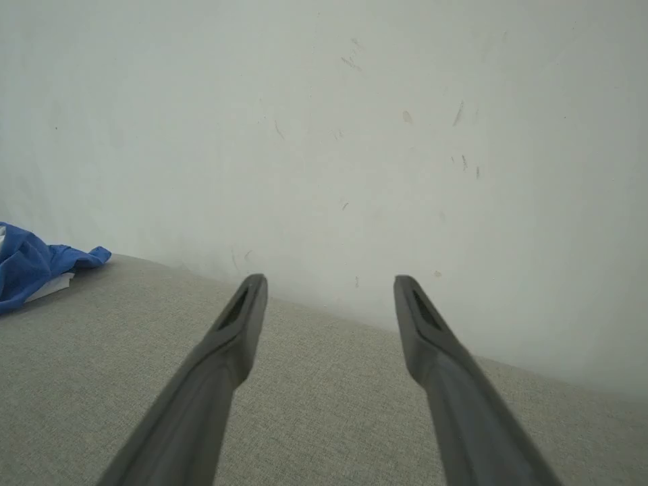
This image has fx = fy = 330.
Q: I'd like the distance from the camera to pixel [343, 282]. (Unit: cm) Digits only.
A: 56.4
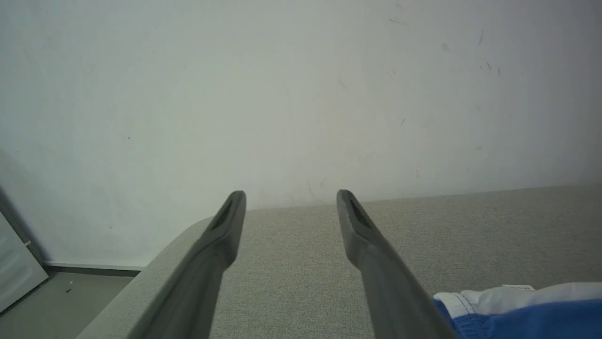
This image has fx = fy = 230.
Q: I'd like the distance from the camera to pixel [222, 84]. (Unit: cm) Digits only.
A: 53.2
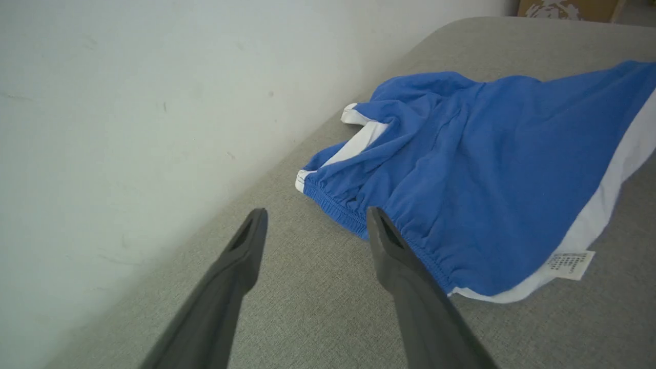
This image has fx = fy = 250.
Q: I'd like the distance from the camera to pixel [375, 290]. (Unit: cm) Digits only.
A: 21.5
